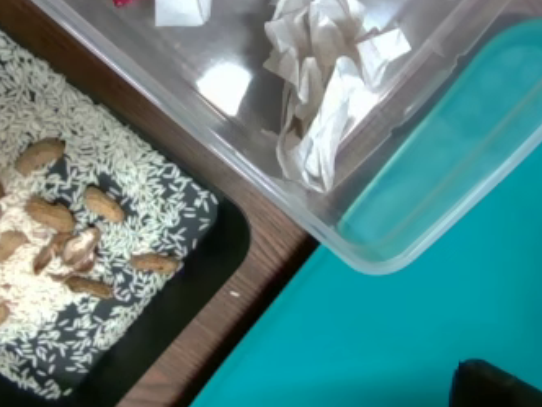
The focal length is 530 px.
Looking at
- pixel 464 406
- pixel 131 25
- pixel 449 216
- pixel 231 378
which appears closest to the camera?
pixel 464 406

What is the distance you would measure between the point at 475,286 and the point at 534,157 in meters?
0.090

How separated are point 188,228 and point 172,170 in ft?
0.117

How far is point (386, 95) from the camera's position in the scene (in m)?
0.304

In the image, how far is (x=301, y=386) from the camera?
1.185 feet

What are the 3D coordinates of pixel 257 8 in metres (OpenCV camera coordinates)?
(-0.008, -0.100, 0.273)

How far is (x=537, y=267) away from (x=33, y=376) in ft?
1.091

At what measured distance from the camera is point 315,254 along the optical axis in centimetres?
32.3

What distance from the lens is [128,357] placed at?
307 millimetres

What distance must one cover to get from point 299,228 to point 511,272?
151 millimetres

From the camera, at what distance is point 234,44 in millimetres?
277

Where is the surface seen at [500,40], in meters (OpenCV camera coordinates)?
(0.123, -0.089, 0.303)

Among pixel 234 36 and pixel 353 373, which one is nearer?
pixel 234 36

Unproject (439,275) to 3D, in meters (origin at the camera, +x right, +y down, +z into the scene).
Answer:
(0.107, 0.046, 0.359)

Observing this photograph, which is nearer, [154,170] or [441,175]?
[441,175]

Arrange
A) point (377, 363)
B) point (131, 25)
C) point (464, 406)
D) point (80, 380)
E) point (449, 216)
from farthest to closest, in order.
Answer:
point (377, 363), point (80, 380), point (131, 25), point (449, 216), point (464, 406)

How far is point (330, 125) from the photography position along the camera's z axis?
236mm

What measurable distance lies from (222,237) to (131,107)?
0.294ft

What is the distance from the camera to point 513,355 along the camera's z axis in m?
0.397

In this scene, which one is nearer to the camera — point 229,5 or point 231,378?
point 229,5

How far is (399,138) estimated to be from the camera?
0.309m

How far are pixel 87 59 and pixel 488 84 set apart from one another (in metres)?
0.221

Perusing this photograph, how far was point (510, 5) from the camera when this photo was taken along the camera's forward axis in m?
0.305
